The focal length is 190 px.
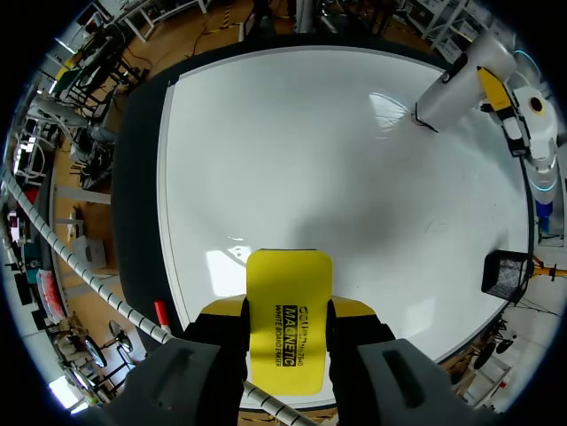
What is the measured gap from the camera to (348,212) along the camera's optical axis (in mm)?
199

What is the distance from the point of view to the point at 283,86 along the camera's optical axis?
208 millimetres

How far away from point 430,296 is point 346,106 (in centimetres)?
28.6

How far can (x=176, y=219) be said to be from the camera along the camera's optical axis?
0.204m

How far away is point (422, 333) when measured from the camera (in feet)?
0.611

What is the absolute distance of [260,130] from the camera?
0.206 meters

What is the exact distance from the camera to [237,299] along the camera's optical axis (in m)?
0.091

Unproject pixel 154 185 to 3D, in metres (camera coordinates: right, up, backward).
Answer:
(-0.187, 0.045, -0.210)

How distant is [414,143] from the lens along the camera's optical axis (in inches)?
7.84

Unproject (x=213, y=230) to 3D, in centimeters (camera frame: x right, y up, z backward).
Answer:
(-8.6, -1.5, -20.2)

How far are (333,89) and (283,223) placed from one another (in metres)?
0.193

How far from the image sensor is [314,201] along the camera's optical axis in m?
0.200

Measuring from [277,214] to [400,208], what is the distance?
14.6cm

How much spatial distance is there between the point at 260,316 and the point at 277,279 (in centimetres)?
2.3

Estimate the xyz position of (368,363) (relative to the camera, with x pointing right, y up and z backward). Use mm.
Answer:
(25, -45, -40)

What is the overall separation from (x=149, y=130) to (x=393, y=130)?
367 mm

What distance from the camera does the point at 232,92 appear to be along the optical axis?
21.0 cm

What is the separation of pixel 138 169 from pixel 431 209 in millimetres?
428
